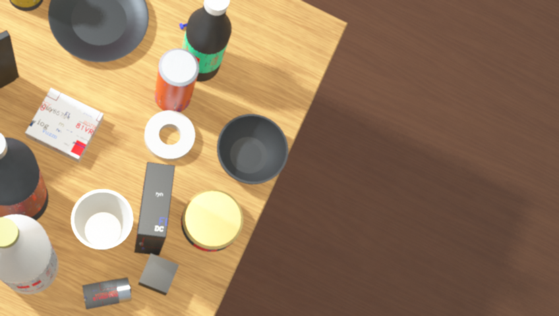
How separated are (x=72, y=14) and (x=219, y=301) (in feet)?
1.534

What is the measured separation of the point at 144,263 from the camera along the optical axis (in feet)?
3.961

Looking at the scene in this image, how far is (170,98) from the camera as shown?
1195 mm

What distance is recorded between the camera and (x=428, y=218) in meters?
2.064

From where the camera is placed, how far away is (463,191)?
209.6 centimetres

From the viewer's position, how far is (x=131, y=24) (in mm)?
1278

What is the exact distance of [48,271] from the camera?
107.7 centimetres

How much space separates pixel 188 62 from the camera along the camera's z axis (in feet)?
3.764

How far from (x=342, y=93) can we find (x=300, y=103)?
0.807 metres

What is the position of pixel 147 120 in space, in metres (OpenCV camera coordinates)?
(-0.190, -0.054, 1.256)

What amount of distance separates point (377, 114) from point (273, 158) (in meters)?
0.880

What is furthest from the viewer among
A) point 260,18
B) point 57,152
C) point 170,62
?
point 260,18

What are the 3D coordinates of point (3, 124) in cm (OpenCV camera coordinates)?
(-38.7, -4.8, 121.8)

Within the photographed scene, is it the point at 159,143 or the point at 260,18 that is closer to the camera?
the point at 159,143

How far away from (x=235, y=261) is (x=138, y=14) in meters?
0.390

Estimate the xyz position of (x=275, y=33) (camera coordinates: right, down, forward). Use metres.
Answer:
(-0.007, -0.190, 1.325)

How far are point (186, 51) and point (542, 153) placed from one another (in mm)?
1281

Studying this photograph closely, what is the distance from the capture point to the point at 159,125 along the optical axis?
4.062 ft

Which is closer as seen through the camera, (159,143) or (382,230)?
(159,143)

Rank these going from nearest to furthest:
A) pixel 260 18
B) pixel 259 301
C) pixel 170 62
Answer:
pixel 170 62, pixel 260 18, pixel 259 301

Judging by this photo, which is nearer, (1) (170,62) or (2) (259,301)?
(1) (170,62)

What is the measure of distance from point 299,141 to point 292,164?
5.8cm

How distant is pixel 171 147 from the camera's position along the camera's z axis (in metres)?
1.234
